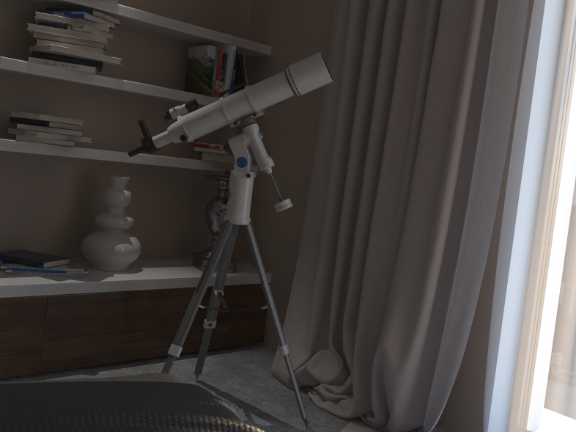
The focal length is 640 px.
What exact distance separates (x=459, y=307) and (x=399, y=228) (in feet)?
1.31

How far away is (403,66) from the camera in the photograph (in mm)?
2560

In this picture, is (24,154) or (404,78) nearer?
(404,78)

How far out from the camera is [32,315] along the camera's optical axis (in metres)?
2.68

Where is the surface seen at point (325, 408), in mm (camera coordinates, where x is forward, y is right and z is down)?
(2639, 152, 779)

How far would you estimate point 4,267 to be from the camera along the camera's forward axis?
2.77 meters

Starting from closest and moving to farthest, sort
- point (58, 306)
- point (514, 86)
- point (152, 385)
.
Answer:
point (152, 385) < point (514, 86) < point (58, 306)

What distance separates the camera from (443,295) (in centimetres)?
244

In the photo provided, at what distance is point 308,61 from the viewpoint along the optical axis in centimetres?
233

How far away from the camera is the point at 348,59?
9.26 feet

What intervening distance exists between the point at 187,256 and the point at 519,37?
2.14 m

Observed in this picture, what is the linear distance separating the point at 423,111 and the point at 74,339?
1.72 metres

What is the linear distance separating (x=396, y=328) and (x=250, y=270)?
1.23 metres

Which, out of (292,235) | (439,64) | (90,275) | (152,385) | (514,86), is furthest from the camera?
(292,235)

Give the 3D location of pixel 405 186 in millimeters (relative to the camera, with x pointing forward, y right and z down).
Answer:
(2523, 466, -116)

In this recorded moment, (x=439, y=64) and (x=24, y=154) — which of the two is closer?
(x=439, y=64)

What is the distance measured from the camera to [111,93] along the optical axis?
3212 mm

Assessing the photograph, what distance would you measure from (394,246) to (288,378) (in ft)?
2.56

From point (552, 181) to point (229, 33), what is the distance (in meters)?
2.10

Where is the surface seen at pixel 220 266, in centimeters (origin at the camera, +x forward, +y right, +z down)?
(258, -26, 20)

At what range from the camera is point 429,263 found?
2342mm

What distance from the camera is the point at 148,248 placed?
136 inches

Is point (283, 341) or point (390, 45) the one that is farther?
point (390, 45)
